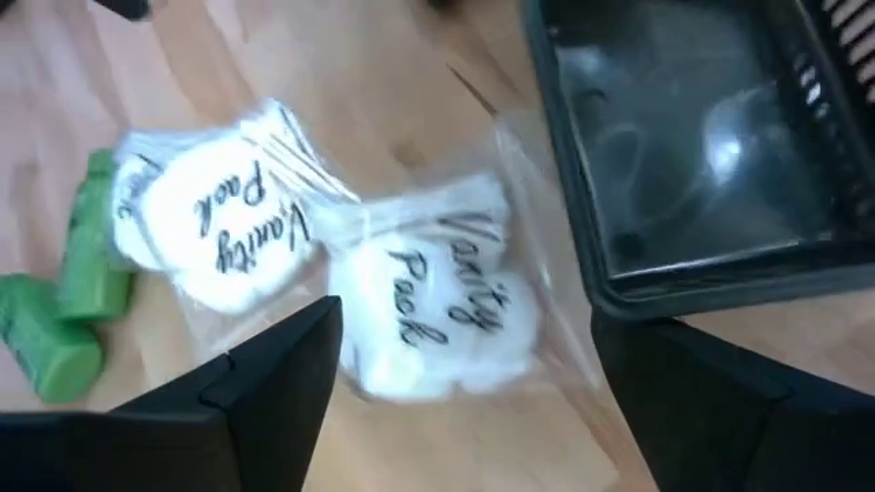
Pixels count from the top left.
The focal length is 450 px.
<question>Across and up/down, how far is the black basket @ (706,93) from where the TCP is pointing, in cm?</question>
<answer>right by 8.1cm, up by 5.1cm</answer>
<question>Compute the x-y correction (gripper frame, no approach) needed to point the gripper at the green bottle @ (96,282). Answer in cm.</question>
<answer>left by 19.0cm, down by 4.5cm</answer>
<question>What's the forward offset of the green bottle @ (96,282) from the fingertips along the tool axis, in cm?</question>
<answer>approximately 11.4cm</answer>
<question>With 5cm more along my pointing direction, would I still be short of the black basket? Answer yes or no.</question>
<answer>yes</answer>
